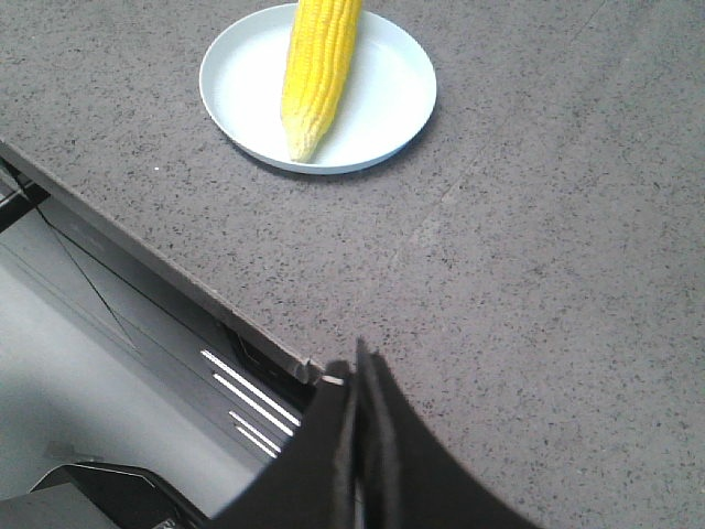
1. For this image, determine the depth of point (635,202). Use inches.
16.0
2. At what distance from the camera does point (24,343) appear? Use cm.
119.6
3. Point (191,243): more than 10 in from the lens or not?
Yes.
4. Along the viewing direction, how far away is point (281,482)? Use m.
0.071
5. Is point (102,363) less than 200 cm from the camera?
Yes.
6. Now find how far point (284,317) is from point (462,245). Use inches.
5.2
